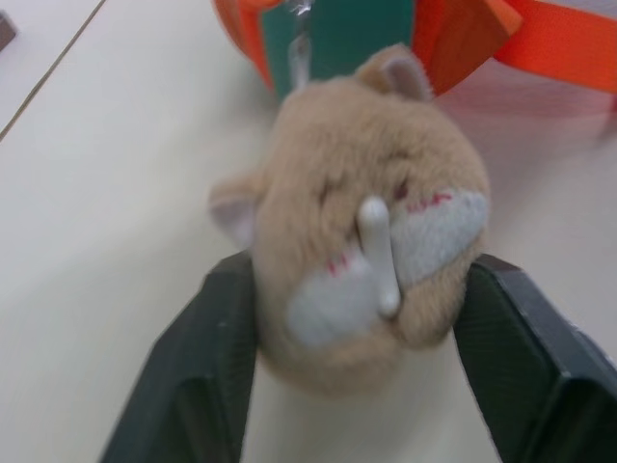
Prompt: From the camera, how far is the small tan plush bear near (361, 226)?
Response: roughly 0.078 m

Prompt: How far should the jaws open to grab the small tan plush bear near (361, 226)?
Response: roughly 0.057 m

